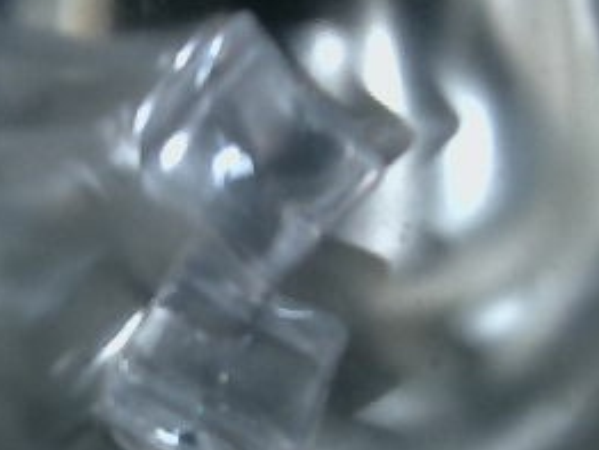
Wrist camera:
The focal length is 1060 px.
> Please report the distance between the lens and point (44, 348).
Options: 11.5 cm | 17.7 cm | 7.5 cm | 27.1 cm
11.5 cm
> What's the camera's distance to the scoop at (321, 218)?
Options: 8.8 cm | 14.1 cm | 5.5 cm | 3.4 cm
14.1 cm
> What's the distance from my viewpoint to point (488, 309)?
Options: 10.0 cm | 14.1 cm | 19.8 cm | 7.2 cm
14.1 cm
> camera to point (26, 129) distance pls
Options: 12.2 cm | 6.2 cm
12.2 cm
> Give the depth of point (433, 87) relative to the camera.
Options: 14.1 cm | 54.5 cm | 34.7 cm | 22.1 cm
14.1 cm
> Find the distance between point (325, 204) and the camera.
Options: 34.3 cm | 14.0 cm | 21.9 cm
14.0 cm
